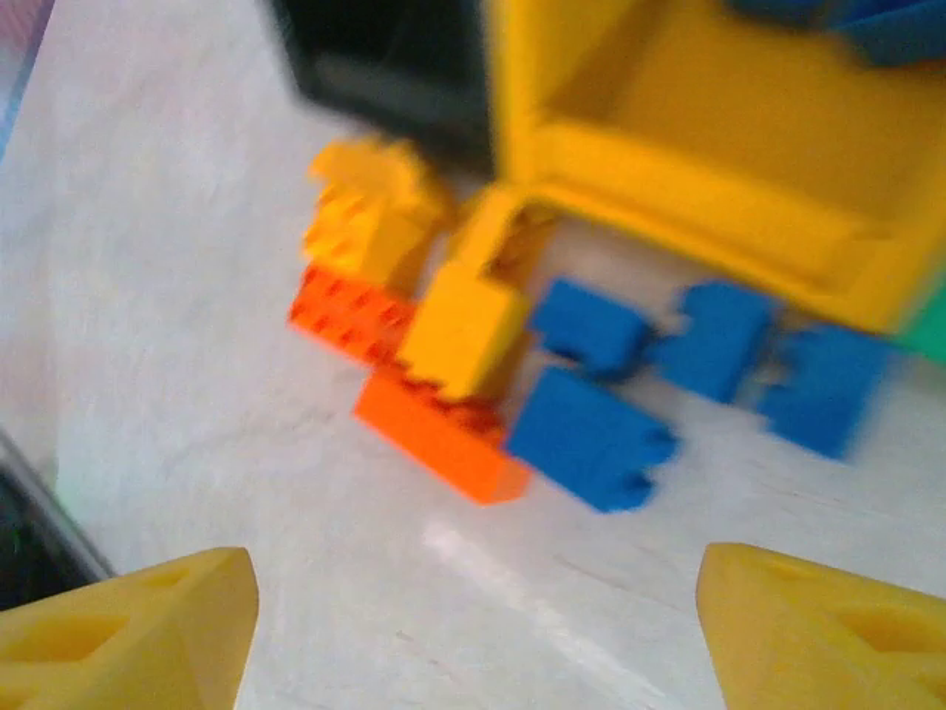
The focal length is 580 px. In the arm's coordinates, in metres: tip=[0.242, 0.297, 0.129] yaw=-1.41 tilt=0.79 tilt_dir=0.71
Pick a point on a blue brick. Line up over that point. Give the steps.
Blue brick: at (596, 444)
Where the gripper would land: (638, 520)
Gap right in the picture ~ -0.003 m
Gap up in the picture ~ 0.024 m
Picture right, in the arm's axes = (cos(yaw), sin(yaw)) = (cos(-1.41), sin(-1.41)) = (0.160, -0.987)
Picture up, in the arm's axes = (-sin(yaw), cos(yaw)) = (0.987, 0.160)
Move = gap right * picture right + gap up * picture up = -0.003 * (0.160, -0.987) + 0.024 * (0.987, 0.160) = (0.023, 0.007) m
Target = tip + move = (0.242, 0.297) + (0.023, 0.007) = (0.265, 0.304) m
Distance to move = sqrt(0.023**2 + 0.007**2) = 0.024 m
Lined up before moving (within 0.02 m)? 0.024 >= 0.02, so no
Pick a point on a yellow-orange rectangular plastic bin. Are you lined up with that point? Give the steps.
Yellow-orange rectangular plastic bin: at (741, 141)
Where the gripper would land: (638, 520)
Gap right in the picture ~ 0.044 m
Gap up in the picture ~ 0.120 m
Picture right, in the arm's axes = (cos(yaw), sin(yaw)) = (cos(-1.41), sin(-1.41)) = (0.160, -0.987)
Picture up, in the arm's axes = (-sin(yaw), cos(yaw)) = (0.987, 0.160)
Move = gap right * picture right + gap up * picture up = 0.044 * (0.160, -0.987) + 0.120 * (0.987, 0.160) = (0.125, -0.024) m
Target = tip + move = (0.242, 0.297) + (0.125, -0.024) = (0.367, 0.273) m
Distance to move = sqrt(0.125**2 + (-0.024)**2) = 0.127 m
Lined up (within 0.02 m)? 0.127 >= 0.02, so no
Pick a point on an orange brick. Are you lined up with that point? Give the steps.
Orange brick: at (458, 440)
Where the gripper would land: (638, 520)
Gap right in the picture ~ -0.050 m
Gap up in the picture ~ 0.026 m
Picture right, in the arm's axes = (cos(yaw), sin(yaw)) = (cos(-1.41), sin(-1.41)) = (0.160, -0.987)
Picture up, in the arm's axes = (-sin(yaw), cos(yaw)) = (0.987, 0.160)
Move = gap right * picture right + gap up * picture up = -0.050 * (0.160, -0.987) + 0.026 * (0.987, 0.160) = (0.018, 0.054) m
Target = tip + move = (0.242, 0.297) + (0.018, 0.054) = (0.260, 0.351) m
Distance to move = sqrt(0.018**2 + 0.054**2) = 0.057 m
Lined up (within 0.02 m)? 0.057 >= 0.02, so no
